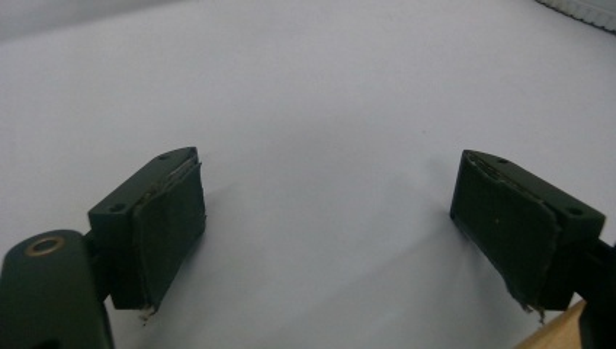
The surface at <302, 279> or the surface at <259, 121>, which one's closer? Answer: the surface at <302, 279>
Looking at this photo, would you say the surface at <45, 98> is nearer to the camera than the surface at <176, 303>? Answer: no
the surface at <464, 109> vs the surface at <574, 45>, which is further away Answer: the surface at <574, 45>
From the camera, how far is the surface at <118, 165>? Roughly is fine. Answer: approx. 0.11 metres
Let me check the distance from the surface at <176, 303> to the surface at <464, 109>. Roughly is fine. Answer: approx. 0.13 metres
